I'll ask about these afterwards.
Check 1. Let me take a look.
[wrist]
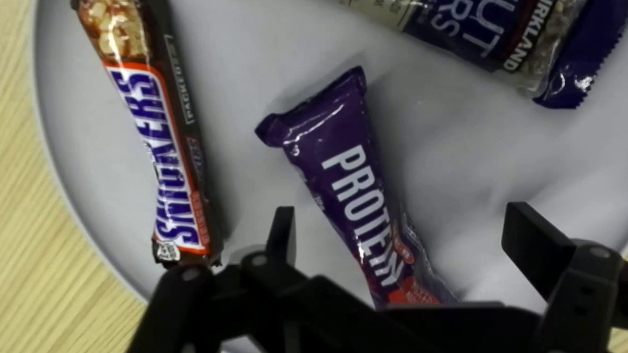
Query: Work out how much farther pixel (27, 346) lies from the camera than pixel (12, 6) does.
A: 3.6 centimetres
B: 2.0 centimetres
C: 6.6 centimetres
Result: C: 6.6 centimetres
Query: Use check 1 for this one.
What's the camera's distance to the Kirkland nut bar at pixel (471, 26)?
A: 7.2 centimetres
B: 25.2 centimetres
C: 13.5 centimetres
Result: C: 13.5 centimetres
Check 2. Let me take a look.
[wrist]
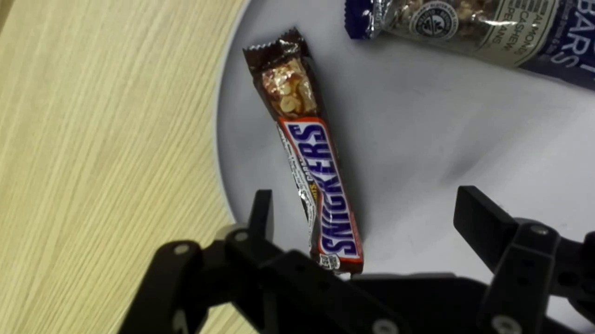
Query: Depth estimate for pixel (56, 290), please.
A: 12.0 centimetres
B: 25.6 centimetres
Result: B: 25.6 centimetres
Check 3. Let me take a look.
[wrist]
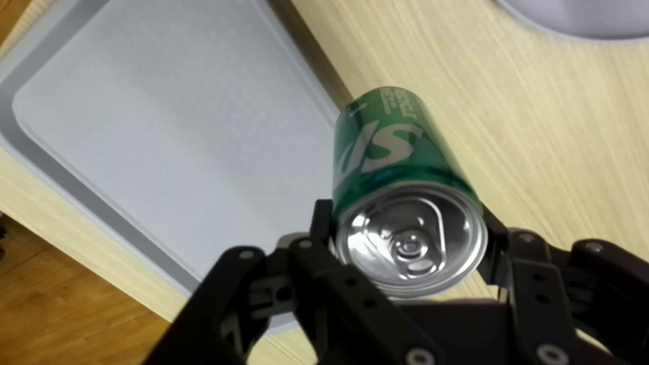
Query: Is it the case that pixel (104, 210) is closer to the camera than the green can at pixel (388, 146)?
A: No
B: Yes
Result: A: No
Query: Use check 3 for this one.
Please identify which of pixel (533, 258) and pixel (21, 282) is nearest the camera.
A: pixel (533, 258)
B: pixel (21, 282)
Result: A: pixel (533, 258)
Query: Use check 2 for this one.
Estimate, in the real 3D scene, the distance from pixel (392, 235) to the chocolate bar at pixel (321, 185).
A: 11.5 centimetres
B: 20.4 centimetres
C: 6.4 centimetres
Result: C: 6.4 centimetres
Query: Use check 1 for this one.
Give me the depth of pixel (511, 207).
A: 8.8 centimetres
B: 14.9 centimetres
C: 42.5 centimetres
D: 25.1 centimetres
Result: B: 14.9 centimetres
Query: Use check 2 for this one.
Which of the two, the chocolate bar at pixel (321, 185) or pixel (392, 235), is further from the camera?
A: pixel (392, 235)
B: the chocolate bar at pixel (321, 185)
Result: A: pixel (392, 235)
